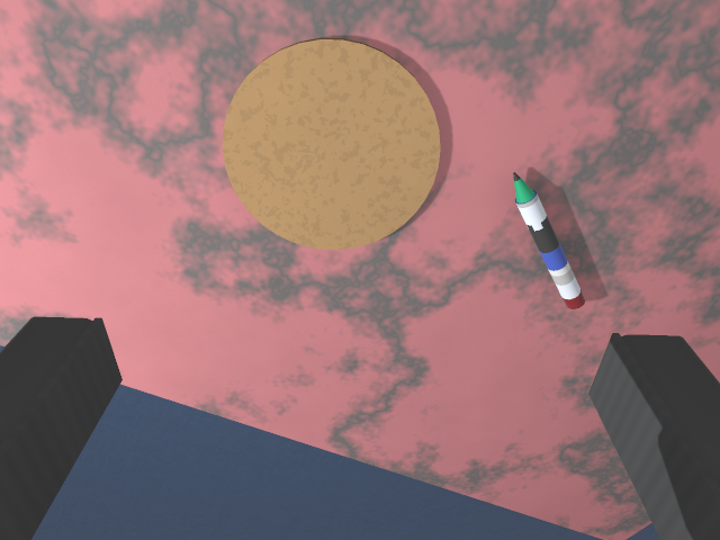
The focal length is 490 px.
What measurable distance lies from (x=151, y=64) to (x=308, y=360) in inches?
7.11

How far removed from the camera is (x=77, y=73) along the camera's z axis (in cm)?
20.9

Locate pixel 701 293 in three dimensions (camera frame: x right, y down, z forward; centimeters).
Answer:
(19.7, 1.3, 28.5)

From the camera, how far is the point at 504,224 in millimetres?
256

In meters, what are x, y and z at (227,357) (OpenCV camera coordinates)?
(-0.080, 0.053, 0.300)

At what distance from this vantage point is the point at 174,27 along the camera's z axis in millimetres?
201

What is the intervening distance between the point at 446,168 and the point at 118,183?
0.516 feet

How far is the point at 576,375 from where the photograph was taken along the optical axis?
31.9 cm

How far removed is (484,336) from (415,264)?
0.227ft

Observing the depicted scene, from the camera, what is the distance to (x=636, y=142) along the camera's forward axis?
234 mm

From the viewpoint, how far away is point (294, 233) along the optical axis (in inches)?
9.85

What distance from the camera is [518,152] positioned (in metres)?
0.23

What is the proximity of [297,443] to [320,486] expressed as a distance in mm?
229

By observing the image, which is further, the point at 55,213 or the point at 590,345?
the point at 590,345

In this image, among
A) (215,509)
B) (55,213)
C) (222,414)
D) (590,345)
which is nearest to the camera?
(55,213)

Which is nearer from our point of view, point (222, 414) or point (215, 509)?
point (222, 414)

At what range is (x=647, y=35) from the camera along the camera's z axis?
0.683 ft
